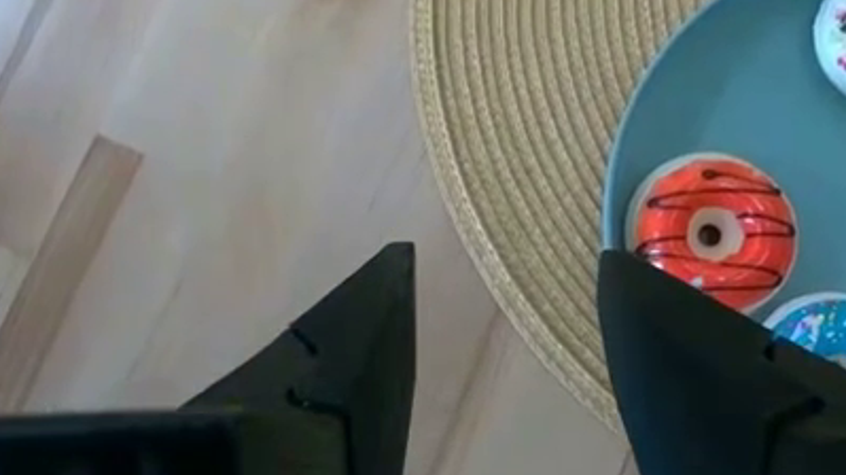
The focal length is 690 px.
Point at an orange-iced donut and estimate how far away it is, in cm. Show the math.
Pixel: (709, 215)
Endpoints: (643, 183), (792, 263)
Apparent size = sqrt((792 - 643)**2 + (263 - 183)**2) = 169 px
Physical size ~ 4.9 cm
Distance = focal length * physical size / apparent size = 690 * 4.9 / 169 = 20.0 cm
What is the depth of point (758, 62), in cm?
22.9
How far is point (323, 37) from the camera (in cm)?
25.5
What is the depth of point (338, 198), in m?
0.24
